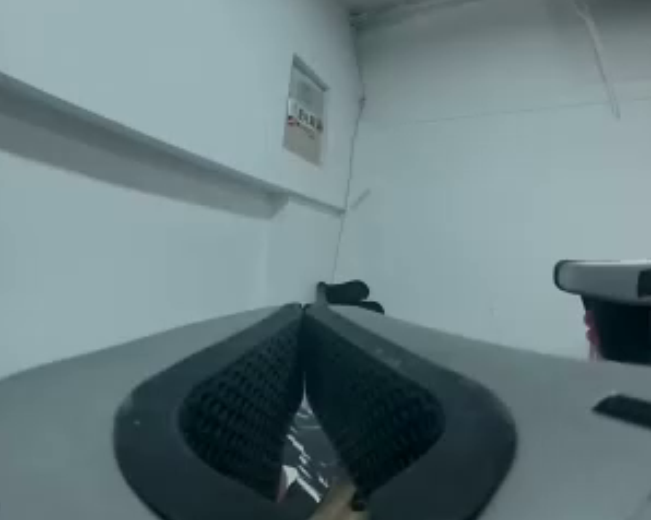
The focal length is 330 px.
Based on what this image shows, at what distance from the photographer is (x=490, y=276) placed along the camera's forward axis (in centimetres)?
195.6

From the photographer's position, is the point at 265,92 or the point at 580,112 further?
the point at 580,112

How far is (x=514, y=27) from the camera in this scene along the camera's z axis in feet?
6.21

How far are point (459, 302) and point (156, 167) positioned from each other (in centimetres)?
181.5

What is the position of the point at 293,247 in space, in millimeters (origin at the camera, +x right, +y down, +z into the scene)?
(-177, -64, 1883)

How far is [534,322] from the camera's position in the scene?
1841mm

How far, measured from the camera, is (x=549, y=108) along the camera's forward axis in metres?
1.81

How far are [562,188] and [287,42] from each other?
1.87 m

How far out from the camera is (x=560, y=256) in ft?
5.87

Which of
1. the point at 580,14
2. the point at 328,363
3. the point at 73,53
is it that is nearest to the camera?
the point at 328,363

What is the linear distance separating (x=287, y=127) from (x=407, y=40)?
1.53 metres

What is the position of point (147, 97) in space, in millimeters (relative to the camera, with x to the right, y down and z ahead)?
(-566, -484, 852)

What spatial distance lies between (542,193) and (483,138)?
0.52m

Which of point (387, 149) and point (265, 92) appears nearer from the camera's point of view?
point (265, 92)

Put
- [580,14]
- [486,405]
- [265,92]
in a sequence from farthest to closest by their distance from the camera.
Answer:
[580,14]
[265,92]
[486,405]

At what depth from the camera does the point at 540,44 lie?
1.82 meters

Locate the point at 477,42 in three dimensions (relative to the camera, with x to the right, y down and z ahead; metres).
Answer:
(1.214, -1.558, 2.020)

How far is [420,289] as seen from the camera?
6.982ft

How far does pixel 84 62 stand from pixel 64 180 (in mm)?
360

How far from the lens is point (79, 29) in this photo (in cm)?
59.7

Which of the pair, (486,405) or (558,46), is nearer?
(486,405)

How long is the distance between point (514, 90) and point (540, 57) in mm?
342

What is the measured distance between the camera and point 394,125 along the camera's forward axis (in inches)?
89.55
